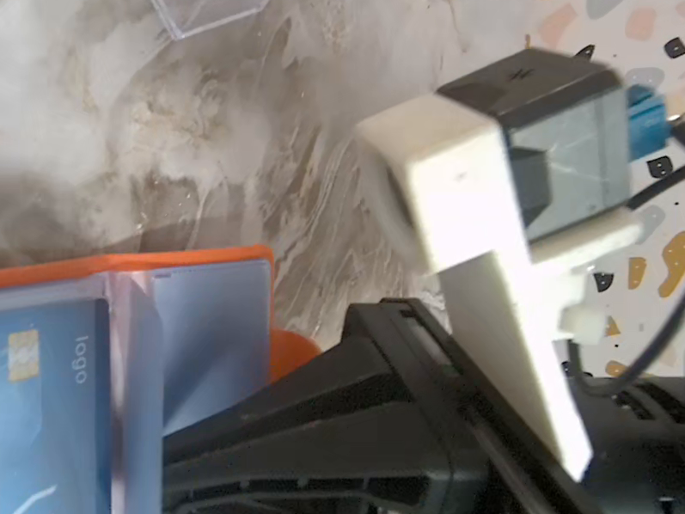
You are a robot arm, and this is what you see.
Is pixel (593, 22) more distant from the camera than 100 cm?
no
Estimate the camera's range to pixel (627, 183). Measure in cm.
Pixel (627, 183) is at a depth of 13.9 cm.
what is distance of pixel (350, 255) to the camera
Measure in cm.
Pixel (350, 255) lies at roughly 32.3 cm from the camera.
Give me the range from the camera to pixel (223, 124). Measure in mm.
The camera sees pixel (223, 124) at a depth of 214 mm.
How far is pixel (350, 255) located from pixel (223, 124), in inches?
The vector from pixel (350, 255) to pixel (223, 124) has a length of 5.0 in.
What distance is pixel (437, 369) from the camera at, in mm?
The z-distance from the camera to pixel (437, 369) is 181 mm.
